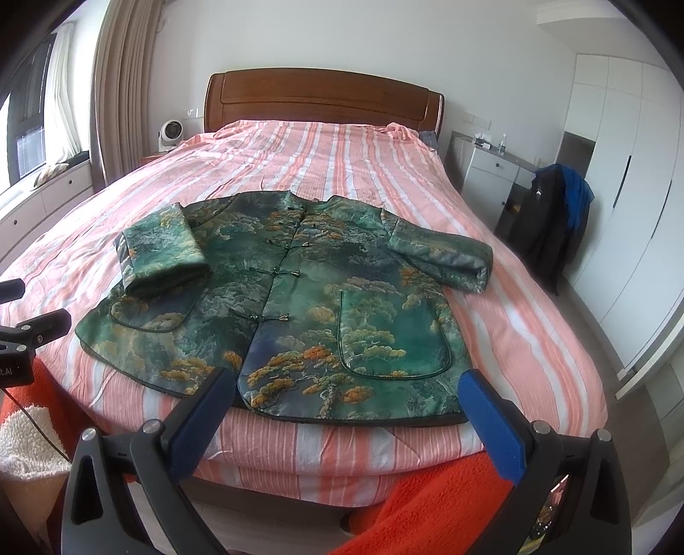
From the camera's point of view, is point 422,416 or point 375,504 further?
point 375,504

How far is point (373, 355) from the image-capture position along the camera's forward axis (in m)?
0.306

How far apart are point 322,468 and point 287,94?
2196 millimetres

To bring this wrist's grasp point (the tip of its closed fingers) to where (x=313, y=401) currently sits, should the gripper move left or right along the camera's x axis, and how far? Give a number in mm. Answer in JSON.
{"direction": "left", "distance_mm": 34}

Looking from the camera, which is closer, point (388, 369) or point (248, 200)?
point (388, 369)

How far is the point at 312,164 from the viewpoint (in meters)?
1.108

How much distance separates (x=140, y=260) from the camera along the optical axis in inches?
13.28

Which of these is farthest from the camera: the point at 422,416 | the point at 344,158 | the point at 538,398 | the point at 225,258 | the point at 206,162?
the point at 344,158

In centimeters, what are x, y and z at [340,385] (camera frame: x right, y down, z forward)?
(-0.6, 10.1, 27.3)

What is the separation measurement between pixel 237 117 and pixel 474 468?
2.358m

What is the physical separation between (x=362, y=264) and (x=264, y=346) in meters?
0.243

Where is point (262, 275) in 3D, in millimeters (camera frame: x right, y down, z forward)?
(-132, -26, 402)

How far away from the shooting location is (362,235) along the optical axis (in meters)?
0.559

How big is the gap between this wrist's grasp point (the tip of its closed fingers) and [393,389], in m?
0.169

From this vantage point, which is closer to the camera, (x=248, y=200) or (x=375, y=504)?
(x=375, y=504)

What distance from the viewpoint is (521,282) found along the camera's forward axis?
0.542 metres

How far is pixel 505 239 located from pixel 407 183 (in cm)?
113.0

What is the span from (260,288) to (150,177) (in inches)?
34.41

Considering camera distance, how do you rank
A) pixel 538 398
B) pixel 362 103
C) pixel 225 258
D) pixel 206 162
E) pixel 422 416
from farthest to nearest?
pixel 362 103
pixel 206 162
pixel 225 258
pixel 538 398
pixel 422 416

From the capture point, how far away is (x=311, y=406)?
0.245m

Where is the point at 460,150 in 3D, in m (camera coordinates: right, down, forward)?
(0.920, -1.141, 1.737)

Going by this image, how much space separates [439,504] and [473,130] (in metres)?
2.544

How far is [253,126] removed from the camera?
60.73 inches

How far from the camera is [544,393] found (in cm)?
30.5

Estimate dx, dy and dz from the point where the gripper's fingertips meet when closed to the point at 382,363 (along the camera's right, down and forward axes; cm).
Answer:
(4.3, 4.8, 17.2)

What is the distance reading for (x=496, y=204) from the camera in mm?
1773

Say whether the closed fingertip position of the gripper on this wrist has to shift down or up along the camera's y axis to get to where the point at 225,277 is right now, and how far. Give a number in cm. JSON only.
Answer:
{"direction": "up", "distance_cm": 5.9}
